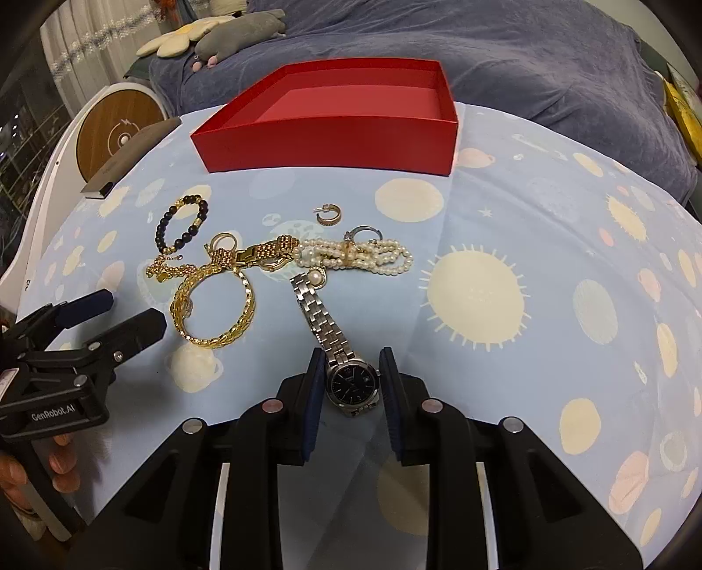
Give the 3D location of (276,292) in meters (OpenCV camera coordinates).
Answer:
(-0.045, 0.005, 0.158)

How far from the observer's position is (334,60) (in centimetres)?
29.8

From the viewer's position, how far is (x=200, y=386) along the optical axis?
0.427 feet

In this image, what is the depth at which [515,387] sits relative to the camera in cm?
11.4

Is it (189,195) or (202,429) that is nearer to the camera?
(202,429)

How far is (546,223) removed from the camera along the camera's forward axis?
6.48 inches

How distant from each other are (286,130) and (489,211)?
16.9 cm

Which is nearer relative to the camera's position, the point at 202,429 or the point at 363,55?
the point at 202,429

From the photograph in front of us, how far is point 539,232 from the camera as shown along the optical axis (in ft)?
0.53

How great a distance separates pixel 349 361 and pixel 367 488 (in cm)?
6.3

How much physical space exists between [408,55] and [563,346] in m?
0.78

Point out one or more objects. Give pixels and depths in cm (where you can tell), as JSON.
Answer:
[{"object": "small hoop earring", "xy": [327, 215]}, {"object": "heaped gold chain", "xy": [164, 270]}, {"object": "red box", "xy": [324, 145], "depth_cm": 19.6}, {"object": "broad gold bangle", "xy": [250, 303]}, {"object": "pearl bracelet", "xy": [364, 259]}, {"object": "gold link band", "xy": [263, 252]}]

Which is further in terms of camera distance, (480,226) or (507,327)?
(480,226)

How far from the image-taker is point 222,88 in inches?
28.15

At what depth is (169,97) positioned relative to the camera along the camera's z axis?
2.489 ft

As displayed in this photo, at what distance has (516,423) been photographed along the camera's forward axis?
61 millimetres

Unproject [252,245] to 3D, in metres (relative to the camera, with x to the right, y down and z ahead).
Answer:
(-0.069, -0.027, 0.179)

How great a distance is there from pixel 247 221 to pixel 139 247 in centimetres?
12.3
